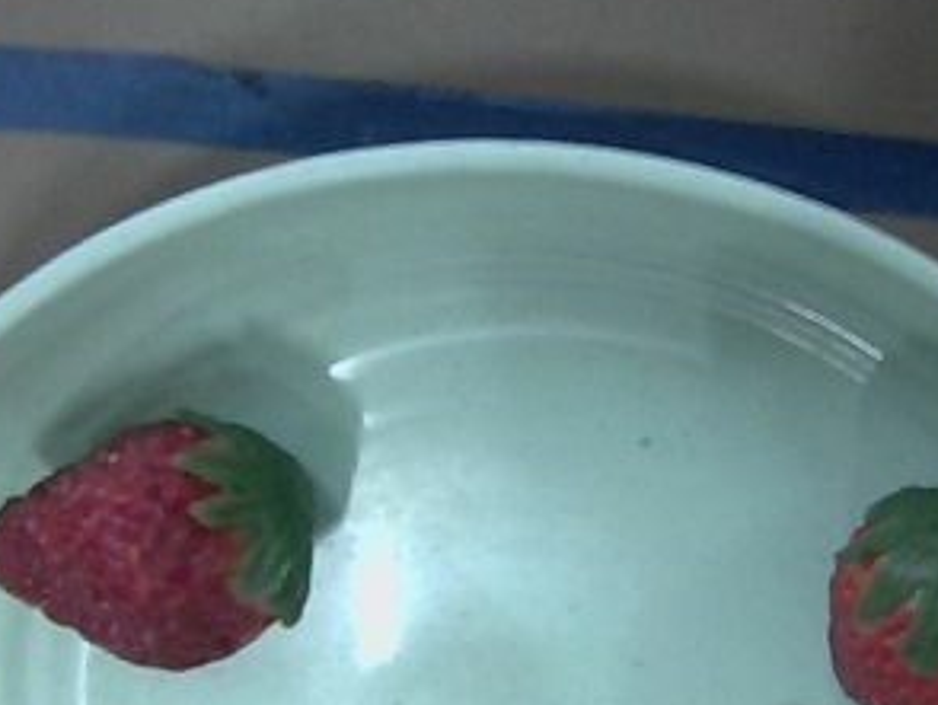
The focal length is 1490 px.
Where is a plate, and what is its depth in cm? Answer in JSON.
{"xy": [595, 397], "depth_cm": 19.4}
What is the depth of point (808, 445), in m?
0.198
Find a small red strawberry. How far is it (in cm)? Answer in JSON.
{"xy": [164, 547], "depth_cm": 17.5}
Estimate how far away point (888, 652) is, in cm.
18.8
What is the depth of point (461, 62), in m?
0.180
